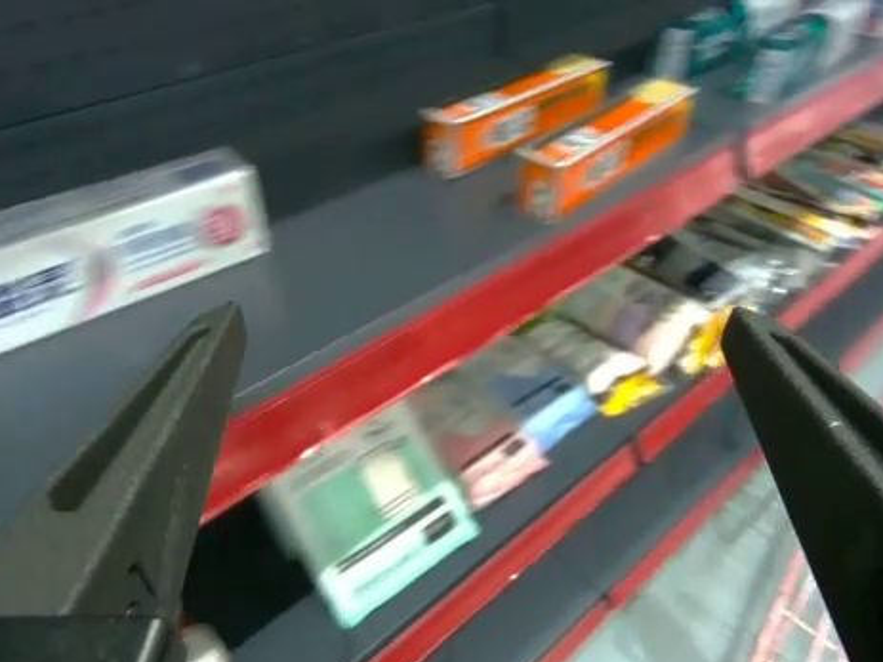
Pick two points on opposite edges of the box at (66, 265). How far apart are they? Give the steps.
Real span ~ 7.3 cm
Edge pixels: (47, 199), (83, 321)
Apparent span = sqrt((83 - 47)**2 + (321 - 199)**2) = 127 px
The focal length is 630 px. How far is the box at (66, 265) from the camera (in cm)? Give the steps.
Distance from the camera = focal length * real span / apparent span = 630 * 7.3 / 127 = 36.2 cm
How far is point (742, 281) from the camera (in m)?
0.908
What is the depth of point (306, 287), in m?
0.392
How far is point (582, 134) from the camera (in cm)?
43.3
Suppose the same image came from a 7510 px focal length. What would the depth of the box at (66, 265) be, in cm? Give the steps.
Distance from the camera = focal length * real span / apparent span = 7510 * 7.3 / 127 = 431.7 cm
